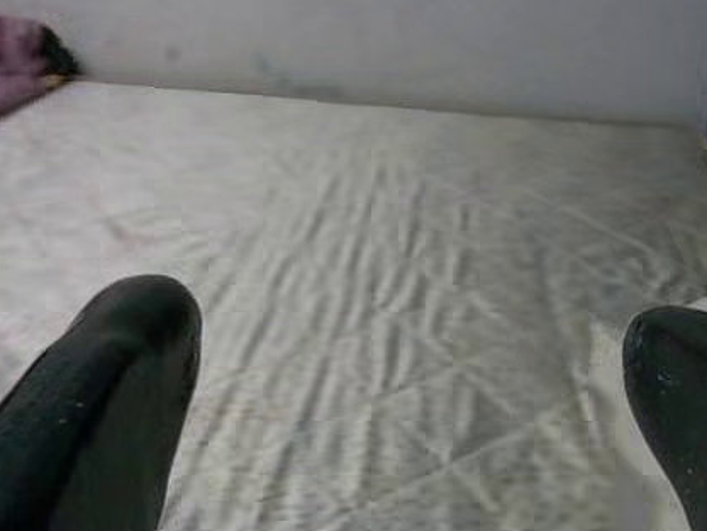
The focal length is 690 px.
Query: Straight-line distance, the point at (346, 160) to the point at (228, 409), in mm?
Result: 569 mm.
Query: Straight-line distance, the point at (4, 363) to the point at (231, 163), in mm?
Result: 498 mm.
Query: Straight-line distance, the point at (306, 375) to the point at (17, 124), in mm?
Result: 834 mm.
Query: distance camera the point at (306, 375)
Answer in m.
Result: 0.679 m.
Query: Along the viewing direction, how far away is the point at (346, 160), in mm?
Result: 1108 mm.
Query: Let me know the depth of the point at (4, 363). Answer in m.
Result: 0.692 m.
